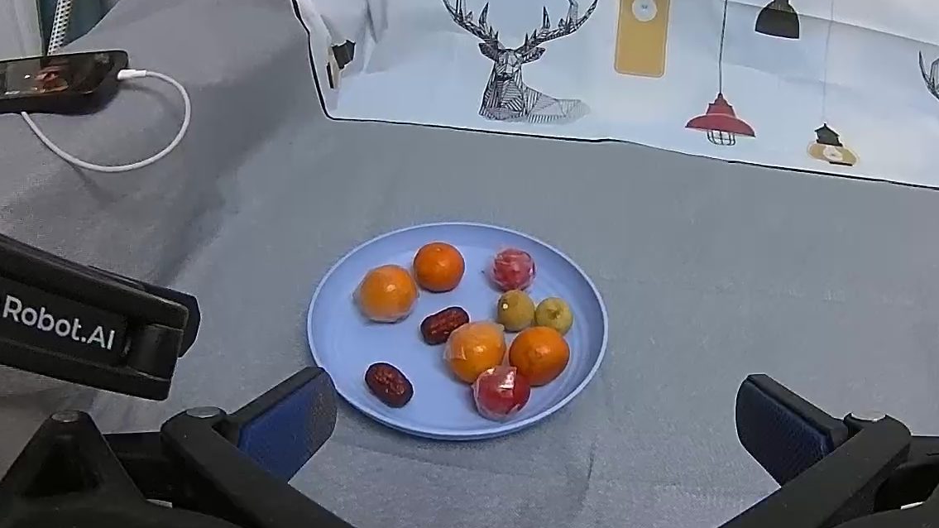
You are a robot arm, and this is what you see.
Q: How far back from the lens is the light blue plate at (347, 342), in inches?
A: 15.6 inches.
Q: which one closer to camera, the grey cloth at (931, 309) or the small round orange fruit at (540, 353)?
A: The small round orange fruit.
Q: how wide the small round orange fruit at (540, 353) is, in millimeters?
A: 34 millimeters.
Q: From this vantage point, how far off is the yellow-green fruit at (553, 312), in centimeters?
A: 41.1 centimeters.
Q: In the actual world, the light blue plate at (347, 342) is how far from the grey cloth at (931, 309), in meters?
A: 0.469 meters.
